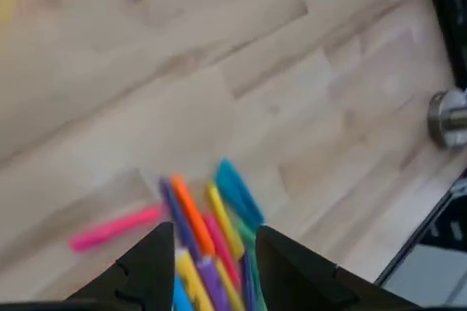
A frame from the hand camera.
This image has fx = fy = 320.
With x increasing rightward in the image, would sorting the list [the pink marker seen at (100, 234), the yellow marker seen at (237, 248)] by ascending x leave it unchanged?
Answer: yes
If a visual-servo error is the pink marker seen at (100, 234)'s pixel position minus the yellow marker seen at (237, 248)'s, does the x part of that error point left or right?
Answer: left
